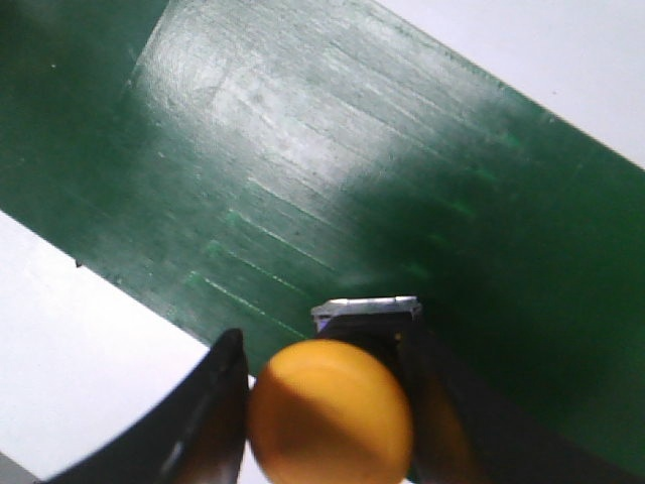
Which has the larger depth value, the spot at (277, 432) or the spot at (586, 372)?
spot at (586, 372)
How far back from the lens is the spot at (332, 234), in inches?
7.6
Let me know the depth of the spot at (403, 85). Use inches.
7.2
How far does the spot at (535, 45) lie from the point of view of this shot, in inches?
9.6
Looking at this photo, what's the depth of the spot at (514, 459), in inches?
2.5
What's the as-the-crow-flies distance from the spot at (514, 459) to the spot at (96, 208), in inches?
7.3
